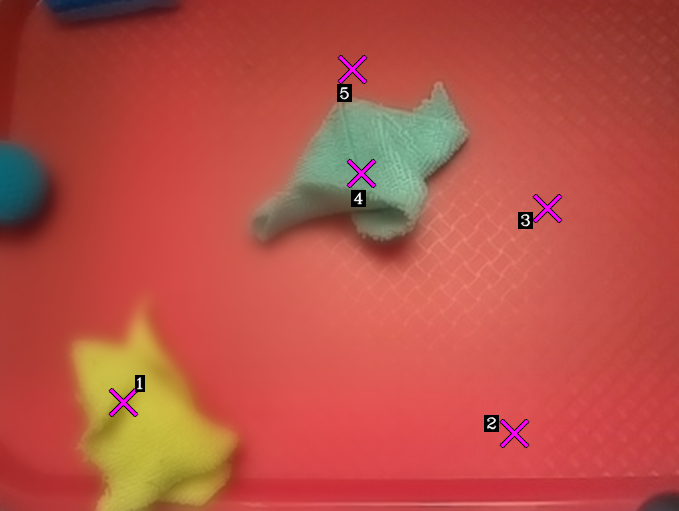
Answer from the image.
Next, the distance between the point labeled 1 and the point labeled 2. Roughly 0.177 meters.
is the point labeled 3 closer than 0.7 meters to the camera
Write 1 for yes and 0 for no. 1
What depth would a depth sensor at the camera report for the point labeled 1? Roughly 0.240 meters.
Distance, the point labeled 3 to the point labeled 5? Roughly 0.123 meters.
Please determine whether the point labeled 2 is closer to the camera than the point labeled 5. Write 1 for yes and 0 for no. 1
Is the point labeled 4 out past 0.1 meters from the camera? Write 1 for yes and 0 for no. 1
